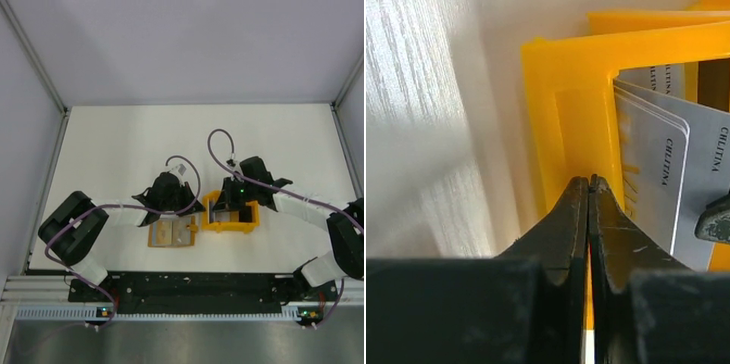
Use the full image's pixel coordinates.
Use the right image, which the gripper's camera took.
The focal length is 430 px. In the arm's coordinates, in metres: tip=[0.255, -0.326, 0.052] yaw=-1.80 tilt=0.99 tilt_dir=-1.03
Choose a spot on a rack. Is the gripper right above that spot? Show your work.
Rack: pixel (559, 111)
Where the gripper would land: (520, 163)
Gap right in the image: about -0.009 m (as if seen from straight overhead; perspective puts the point's pixel right of the landing spot)
Gap up in the image: about 0.028 m
Image right, in the arm's axes = (cos(yaw), sin(yaw)) = (cos(-1.80), sin(-1.80)) = (-0.227, -0.974)
Image up, in the arm's axes = (-sin(yaw), cos(yaw)) = (0.974, -0.227)
Move = gap right * image right + gap up * image up = -0.009 * (-0.227, -0.974) + 0.028 * (0.974, -0.227) = (0.029, 0.002) m
New position = tip + move = (0.255, -0.326) + (0.029, 0.002) = (0.284, -0.324) m
Distance to move = sqrt(0.029^2 + 0.002^2) = 0.029 m
Lined up (within 0.02 m)? 0.029 >= 0.02, so no
